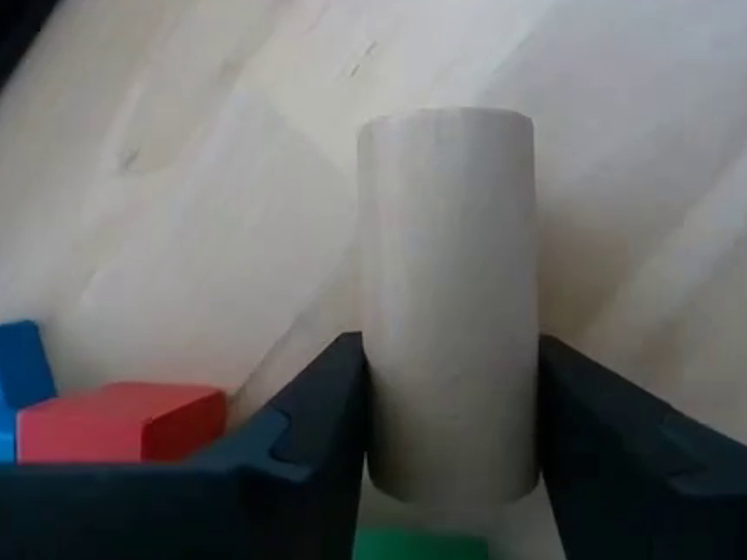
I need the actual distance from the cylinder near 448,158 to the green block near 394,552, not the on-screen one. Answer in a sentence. Going straight from the cylinder near 448,158 to the green block near 394,552 covers 3.2 inches.
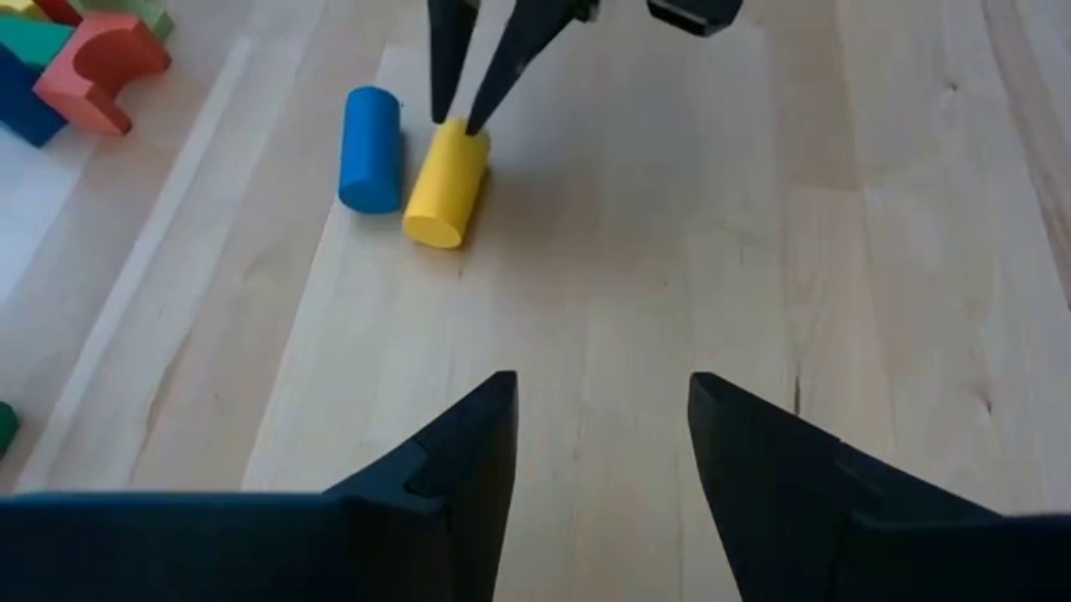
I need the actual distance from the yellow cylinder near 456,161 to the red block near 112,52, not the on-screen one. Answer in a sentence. Going straight from the yellow cylinder near 456,161 to the red block near 112,52 covers 8.4 inches.
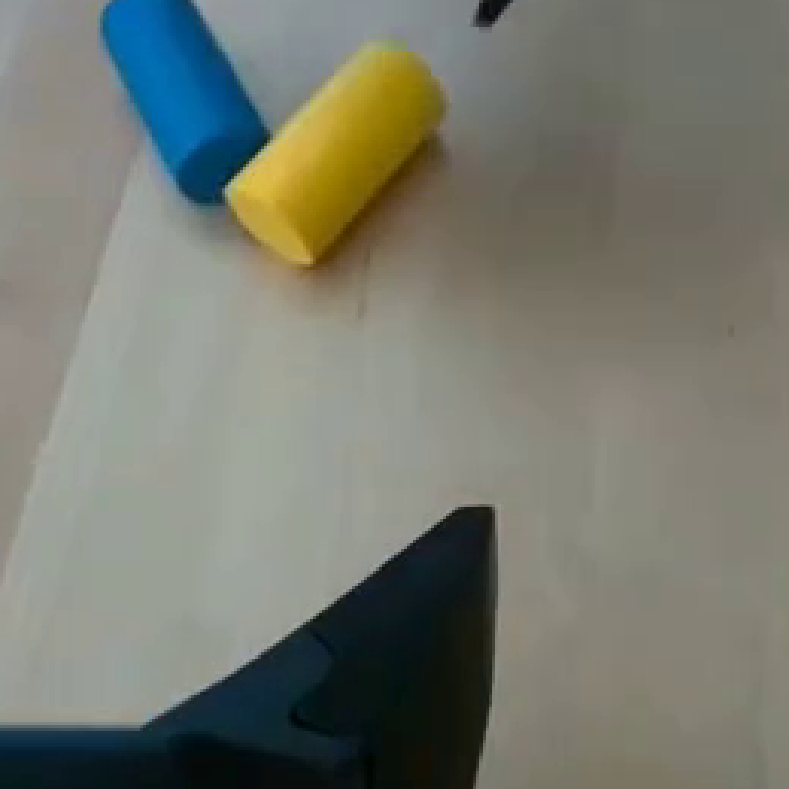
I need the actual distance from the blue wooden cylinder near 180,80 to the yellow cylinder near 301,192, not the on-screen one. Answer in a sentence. Going straight from the blue wooden cylinder near 180,80 to the yellow cylinder near 301,192 covers 1.9 inches.
